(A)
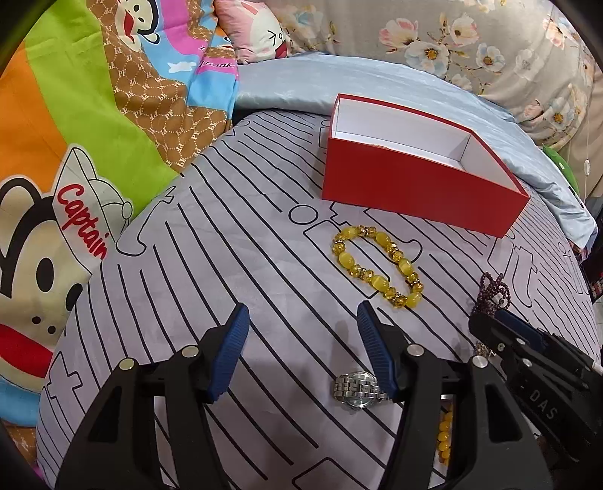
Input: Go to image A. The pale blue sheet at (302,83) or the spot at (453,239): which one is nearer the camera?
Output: spot at (453,239)
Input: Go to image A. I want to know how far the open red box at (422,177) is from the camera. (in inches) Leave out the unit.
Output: 6.9
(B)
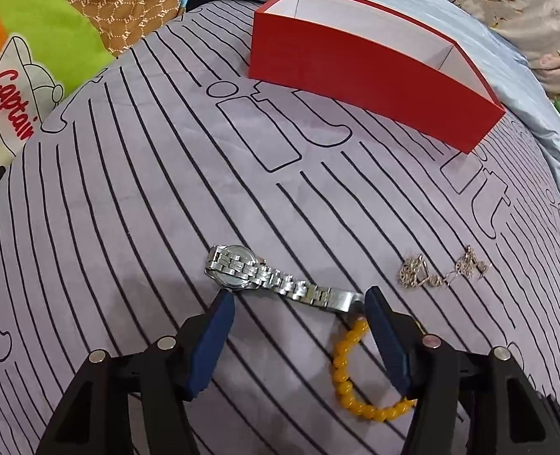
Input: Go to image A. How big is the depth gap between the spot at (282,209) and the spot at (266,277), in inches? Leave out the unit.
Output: 1.7
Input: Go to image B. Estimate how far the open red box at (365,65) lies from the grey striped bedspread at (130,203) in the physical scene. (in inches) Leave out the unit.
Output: 7.5
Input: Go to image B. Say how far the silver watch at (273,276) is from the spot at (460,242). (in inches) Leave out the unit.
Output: 5.6
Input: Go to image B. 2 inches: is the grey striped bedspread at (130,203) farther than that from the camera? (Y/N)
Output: Y.
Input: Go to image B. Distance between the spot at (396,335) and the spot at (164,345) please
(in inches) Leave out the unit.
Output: 3.1
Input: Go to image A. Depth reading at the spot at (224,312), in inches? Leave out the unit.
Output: 5.7
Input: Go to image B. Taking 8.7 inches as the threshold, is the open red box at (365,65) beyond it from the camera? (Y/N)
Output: N.
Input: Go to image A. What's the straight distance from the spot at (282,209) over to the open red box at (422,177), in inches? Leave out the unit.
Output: 5.0
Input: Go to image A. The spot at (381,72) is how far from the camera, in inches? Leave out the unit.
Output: 26.4
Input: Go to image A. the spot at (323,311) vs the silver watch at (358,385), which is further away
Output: spot at (323,311)
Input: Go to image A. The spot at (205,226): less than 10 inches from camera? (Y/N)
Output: Y.
